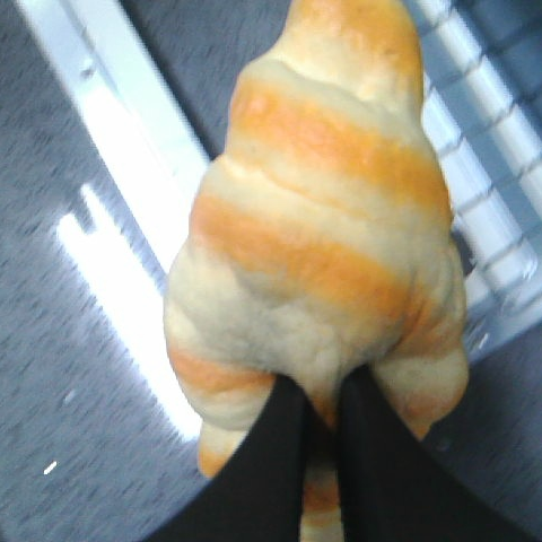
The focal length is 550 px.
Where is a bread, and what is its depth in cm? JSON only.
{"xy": [316, 268], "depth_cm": 11.0}
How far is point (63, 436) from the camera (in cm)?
26.8
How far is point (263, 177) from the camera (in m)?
0.116
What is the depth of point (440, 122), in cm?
26.5
